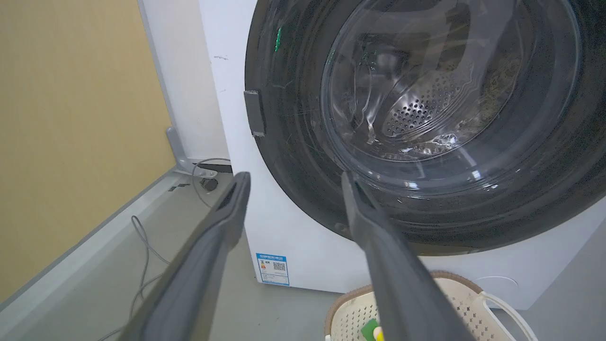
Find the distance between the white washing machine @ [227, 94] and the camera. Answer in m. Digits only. 0.336
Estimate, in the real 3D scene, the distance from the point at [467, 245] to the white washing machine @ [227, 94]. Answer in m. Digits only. 0.441
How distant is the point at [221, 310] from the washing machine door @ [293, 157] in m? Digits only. 0.448
